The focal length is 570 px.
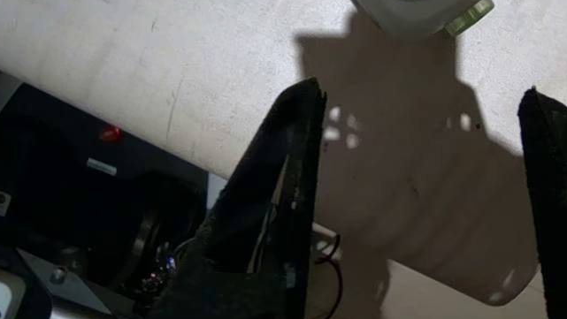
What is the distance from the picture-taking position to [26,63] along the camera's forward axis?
0.885ft

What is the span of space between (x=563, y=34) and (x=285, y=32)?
0.402 ft

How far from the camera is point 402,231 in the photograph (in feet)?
0.847

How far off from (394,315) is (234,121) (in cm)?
92.2

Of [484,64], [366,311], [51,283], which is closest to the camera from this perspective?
[484,64]

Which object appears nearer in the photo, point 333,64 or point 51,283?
point 333,64

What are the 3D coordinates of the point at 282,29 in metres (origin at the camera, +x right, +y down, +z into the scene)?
(0.000, -0.057, 0.250)

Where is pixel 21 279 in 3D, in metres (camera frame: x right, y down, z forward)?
(-0.198, 0.091, 0.478)

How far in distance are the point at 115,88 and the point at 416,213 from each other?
0.145 m

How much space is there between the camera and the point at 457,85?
24.3cm

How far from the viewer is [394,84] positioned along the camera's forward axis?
0.812ft

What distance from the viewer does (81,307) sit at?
1.574ft

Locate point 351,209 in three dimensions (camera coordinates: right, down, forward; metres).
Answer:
(0.031, 0.023, 0.259)

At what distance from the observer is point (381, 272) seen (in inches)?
42.16

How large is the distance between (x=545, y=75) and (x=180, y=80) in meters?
0.161

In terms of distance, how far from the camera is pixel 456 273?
259 mm

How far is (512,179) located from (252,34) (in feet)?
0.436

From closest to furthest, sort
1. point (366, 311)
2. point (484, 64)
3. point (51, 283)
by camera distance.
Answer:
point (484, 64)
point (51, 283)
point (366, 311)

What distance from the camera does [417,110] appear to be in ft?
0.814

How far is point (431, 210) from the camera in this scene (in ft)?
0.835

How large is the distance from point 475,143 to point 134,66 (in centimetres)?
15.5

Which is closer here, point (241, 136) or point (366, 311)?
point (241, 136)

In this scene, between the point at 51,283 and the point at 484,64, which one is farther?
the point at 51,283
